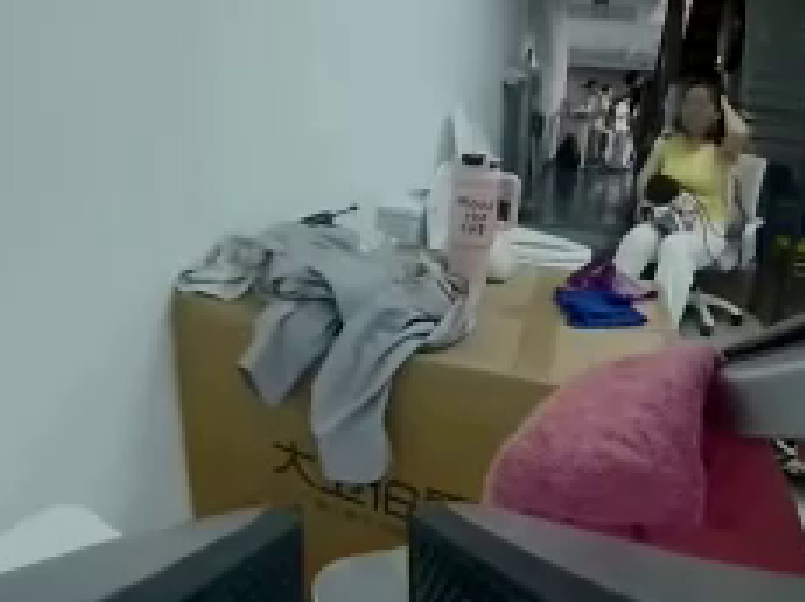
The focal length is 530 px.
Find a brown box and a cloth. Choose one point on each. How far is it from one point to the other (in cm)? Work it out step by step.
Brown box: pixel (460, 400), depth ≈ 64.1 cm
Cloth: pixel (351, 313), depth ≈ 68.4 cm
Difference in the image plane ≈ 17.2 cm
Depth difference = 68.4 - 64.1 = 4.3 cm
Distance = √(difference in the image plane² + depth difference²) = √(17.2² + 4.3²) = 17.7 cm
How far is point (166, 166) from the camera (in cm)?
75.5
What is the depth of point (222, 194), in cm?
88.1
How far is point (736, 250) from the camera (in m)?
2.190
